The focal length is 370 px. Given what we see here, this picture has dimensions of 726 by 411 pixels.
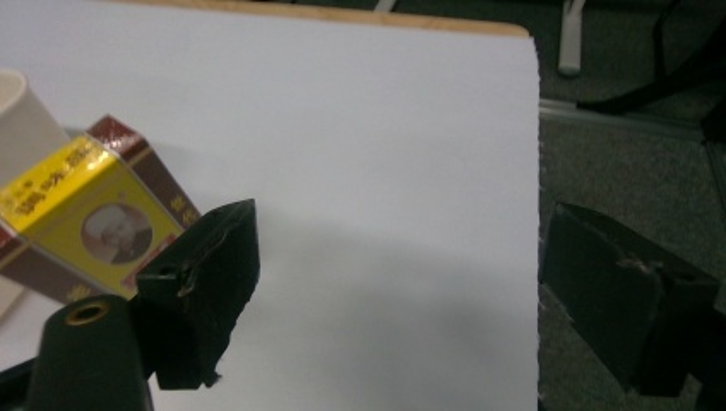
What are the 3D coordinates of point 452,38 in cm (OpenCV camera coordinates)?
(9.0, -16.6, 36.9)

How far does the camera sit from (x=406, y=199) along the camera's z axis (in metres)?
0.260

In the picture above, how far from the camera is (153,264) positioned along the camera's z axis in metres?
0.067

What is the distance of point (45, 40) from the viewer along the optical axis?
1.332 ft

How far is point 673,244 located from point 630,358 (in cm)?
102.4

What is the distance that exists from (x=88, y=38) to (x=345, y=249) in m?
0.392

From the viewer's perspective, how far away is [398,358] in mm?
201

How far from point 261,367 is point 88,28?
1.441 ft

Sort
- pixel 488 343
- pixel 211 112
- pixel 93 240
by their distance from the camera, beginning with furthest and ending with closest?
1. pixel 211 112
2. pixel 488 343
3. pixel 93 240

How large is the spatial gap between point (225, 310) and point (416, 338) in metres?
0.151

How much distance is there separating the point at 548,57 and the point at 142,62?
126.1 centimetres

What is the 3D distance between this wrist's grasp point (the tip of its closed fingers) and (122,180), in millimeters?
97

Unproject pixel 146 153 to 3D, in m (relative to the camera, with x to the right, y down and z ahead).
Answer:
(-0.078, -0.019, 0.134)

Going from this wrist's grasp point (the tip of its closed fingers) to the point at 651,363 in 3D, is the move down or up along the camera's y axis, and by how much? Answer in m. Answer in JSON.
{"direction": "down", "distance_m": 0.022}

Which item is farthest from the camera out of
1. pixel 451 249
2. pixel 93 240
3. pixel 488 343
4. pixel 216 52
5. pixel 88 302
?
pixel 216 52

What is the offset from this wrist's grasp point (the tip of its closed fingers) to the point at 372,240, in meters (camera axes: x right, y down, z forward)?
(-0.002, 0.017, 0.130)

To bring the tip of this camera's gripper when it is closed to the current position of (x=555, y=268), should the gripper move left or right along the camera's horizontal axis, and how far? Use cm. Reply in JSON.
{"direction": "right", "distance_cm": 4.0}

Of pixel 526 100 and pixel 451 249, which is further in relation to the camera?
pixel 526 100

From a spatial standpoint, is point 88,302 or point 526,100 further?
point 526,100

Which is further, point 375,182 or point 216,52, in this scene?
point 216,52

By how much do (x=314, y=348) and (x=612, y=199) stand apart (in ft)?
3.194

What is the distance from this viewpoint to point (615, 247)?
0.073 meters

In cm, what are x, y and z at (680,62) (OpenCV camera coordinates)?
(100.5, -45.1, 116.8)

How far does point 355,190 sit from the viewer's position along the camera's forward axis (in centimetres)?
26.6

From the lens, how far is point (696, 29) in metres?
1.254

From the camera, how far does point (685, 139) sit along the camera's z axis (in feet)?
3.326

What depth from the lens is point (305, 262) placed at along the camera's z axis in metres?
0.236
